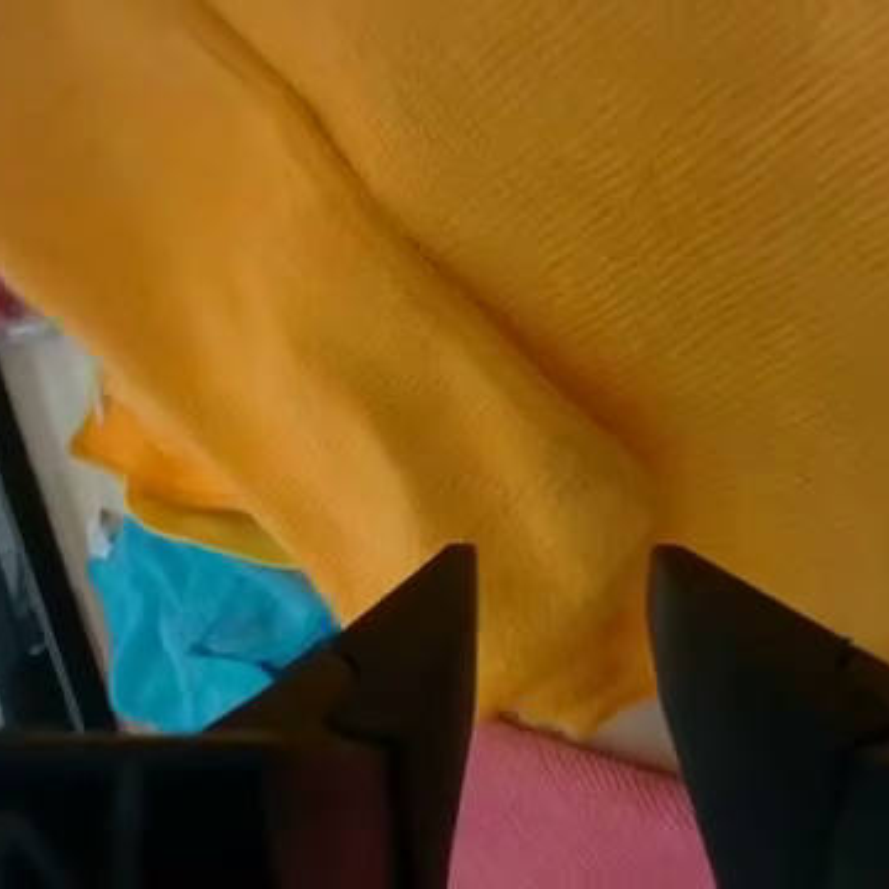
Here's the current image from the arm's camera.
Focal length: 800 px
Looking at the image, how far left or right of the fingertips is the large orange towel at pixel 786,285? That's 29 mm right.
Looking at the image, how far left or right of the fingertips is the pink fluffy microfiber towel at pixel 579,818? That's 9 mm right.
fingertips to the large orange towel at pixel 786,285, forward component along the gripper's pointing direction only? Approx. 17 mm.
